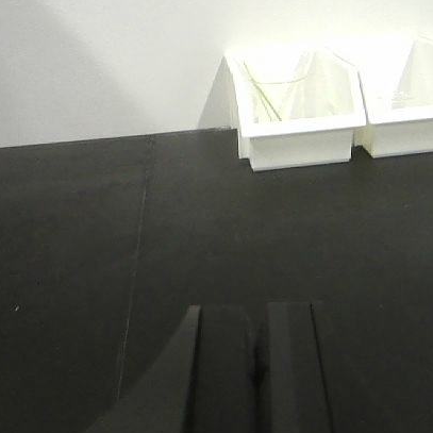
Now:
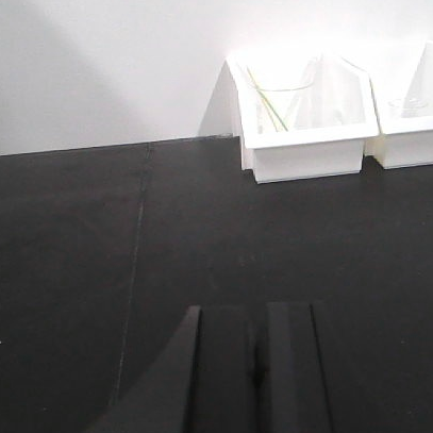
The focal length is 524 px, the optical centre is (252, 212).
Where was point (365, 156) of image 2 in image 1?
[355, 146]
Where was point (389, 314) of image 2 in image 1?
[371, 284]
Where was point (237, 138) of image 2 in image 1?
[235, 130]
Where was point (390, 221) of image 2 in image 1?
[376, 204]
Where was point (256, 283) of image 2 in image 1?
[251, 258]
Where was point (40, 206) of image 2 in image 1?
[50, 192]
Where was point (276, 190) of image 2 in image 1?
[270, 177]
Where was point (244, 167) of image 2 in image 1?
[240, 156]
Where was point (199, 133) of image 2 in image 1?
[199, 125]
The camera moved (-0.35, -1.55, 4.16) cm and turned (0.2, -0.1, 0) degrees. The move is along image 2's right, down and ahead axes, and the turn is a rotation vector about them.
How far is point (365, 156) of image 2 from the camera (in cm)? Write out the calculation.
Same point in image 1: (355, 146)
Lens distortion: small
Without the rotation = (355, 146) rotated by (-0.2, 0.1, 0) degrees = (356, 148)
Disparity in x = 356 − 365 = -9 px, too small to triangulate
Depth ≈ 69.4 cm
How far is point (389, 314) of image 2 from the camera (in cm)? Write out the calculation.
Same point in image 1: (371, 284)
Lens distortion: small
Without the rotation = (371, 284) rotated by (-0.2, 0.1, 0) degrees = (372, 286)
Disparity in y = 286 − 314 = -28 px
Pixels from centre = 286 − 212 = 74 px
Depth = (focal length × move down − pixels from centre × move ahead) ÷ disparity = (524 × (-1.55) − 74 × 4.16) ÷ (-28) = (-812.2 − 307.84) ÷ (-28) = -1120.04 ÷ (-28) = 40.0 cm
